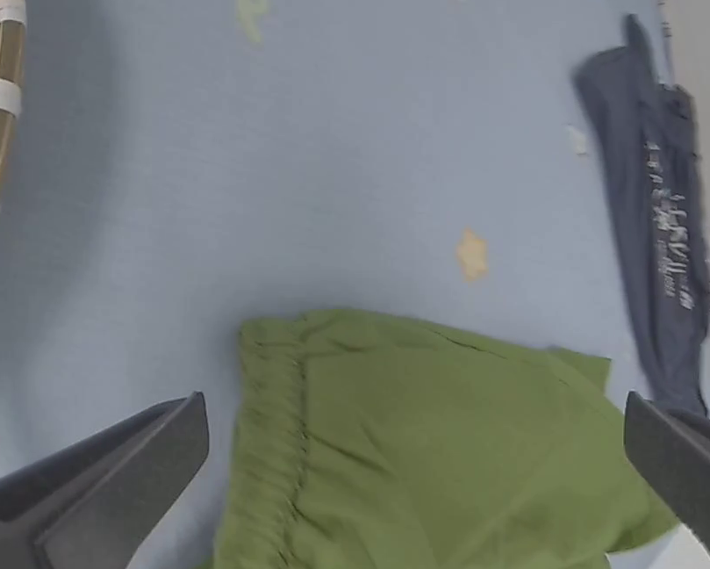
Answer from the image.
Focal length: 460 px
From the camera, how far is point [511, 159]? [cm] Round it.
37 centimeters
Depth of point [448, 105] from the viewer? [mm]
324 millimeters
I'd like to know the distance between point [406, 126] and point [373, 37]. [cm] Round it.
7 centimeters
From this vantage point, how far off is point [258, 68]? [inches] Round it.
9 inches
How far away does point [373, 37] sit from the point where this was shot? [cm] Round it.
28 centimeters
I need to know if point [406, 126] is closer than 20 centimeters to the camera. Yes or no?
No
